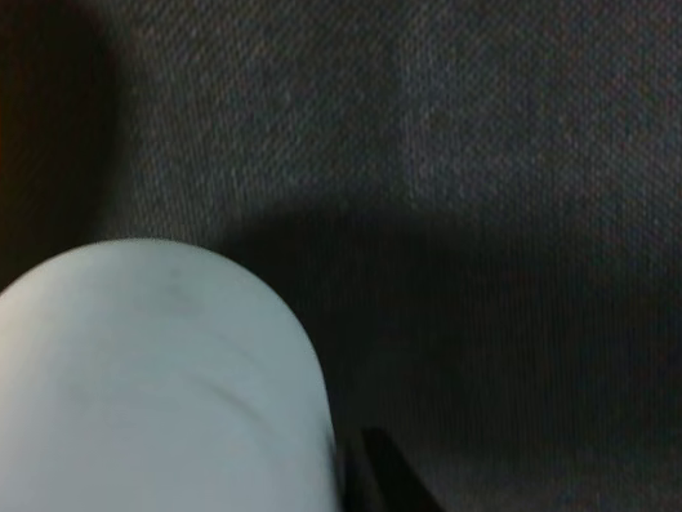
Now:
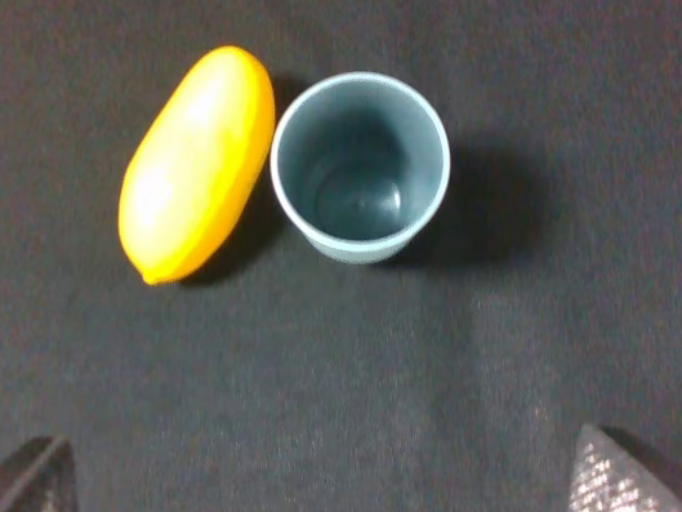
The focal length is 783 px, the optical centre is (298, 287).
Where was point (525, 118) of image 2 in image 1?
[555, 109]
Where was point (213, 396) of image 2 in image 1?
out of view
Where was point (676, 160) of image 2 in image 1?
out of view
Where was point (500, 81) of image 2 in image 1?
[513, 26]
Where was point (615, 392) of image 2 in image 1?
out of view
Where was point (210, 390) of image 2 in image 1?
out of view
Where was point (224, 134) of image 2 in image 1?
out of view
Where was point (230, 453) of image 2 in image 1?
out of view
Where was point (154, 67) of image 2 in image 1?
out of view
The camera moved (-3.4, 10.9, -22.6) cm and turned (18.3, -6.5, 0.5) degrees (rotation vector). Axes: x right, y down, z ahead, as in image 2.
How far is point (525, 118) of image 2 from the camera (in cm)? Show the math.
In image 1: (555, 109)
Lens distortion: small
With the camera's turn undone = (555, 109) rotated by (-18.3, 6.5, -0.5) degrees = (651, 358)
Parallax in y = 358 - 118 = 240 px
Pixels from centre = 358 - 287 = 71 px
Depth = (focal length · move down - pixels from centre · move ahead) / parallax = (783 · 10.9 - 71 · (-22.6)) / 240 = (8534.7 - (-1604.6)) / 240 = 10139.3 / 240 = 42.2 cm
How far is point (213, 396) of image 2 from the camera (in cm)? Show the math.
In image 1: out of view, so can't triangulate
Depth by eye ≈ 42.2 cm
